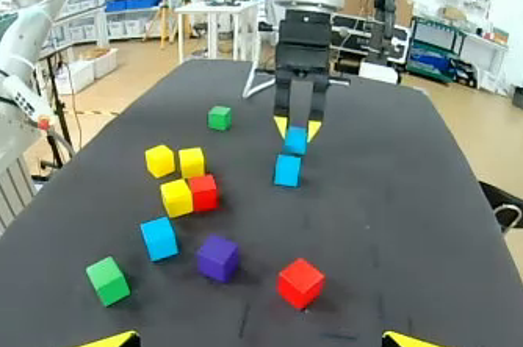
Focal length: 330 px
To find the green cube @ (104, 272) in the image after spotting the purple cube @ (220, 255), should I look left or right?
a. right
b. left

b

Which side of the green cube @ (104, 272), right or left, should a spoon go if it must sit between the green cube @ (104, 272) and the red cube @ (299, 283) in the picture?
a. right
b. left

a

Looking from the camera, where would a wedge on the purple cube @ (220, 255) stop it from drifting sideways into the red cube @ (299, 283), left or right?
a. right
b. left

a

